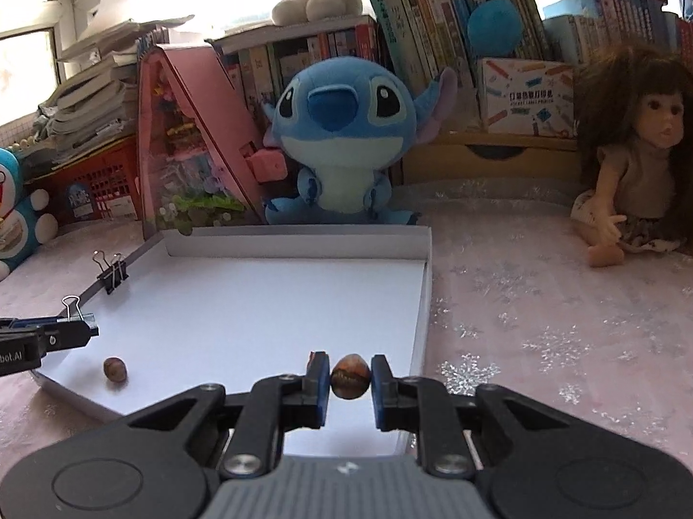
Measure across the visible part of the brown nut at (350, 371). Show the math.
Actual size ~ 1.7 cm
Edges: (350, 354), (350, 399)
Size in pixels = 399 - 354 = 45 px
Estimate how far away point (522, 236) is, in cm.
33.9
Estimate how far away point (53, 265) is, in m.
0.419
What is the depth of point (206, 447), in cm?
6.7
